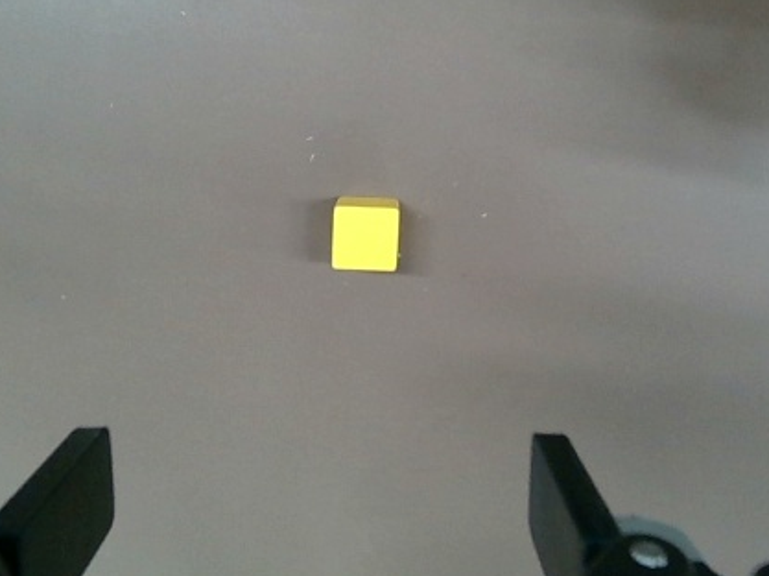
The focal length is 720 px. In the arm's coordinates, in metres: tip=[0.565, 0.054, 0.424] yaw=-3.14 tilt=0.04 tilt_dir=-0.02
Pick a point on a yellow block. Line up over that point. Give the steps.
Yellow block: pixel (364, 220)
Where the gripper would land: (374, 213)
Error right in the picture ≈ -0.008 m
Error up in the picture ≈ -0.005 m
Picture right, in the arm's axes = (cos(yaw), sin(yaw)) = (cos(-3.14), sin(-3.14)) = (-1.000, -0.002)
Picture up, in the arm's axes = (-sin(yaw), cos(yaw)) = (0.002, -1.000)
Move = error right * picture right + error up * picture up = -0.008 * (-1.000, -0.002) + (-0.005) * (0.002, -1.000) = (0.008, 0.005) m
New position = tip + move = (0.565, 0.054) + (0.008, 0.005) = (0.573, 0.059) m
Length of the move = sqrt(0.008^2 + 0.005^2) = 0.009 m
Lined up before moving (within 0.02 m)? 0.009 < 0.02, so yes
